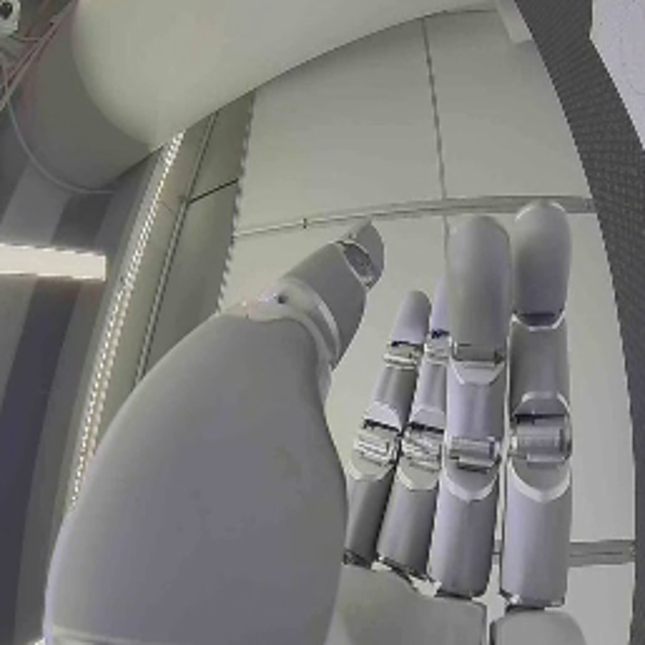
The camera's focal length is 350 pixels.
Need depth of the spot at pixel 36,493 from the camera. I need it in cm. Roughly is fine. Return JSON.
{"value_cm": 126}
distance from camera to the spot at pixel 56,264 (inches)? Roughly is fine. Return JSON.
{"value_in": 40}
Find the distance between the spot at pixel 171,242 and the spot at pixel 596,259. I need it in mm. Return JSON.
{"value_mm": 2178}
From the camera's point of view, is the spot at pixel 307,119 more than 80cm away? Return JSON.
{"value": true}
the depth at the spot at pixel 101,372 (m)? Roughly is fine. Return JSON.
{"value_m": 1.36}
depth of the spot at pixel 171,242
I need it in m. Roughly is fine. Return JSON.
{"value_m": 2.05}
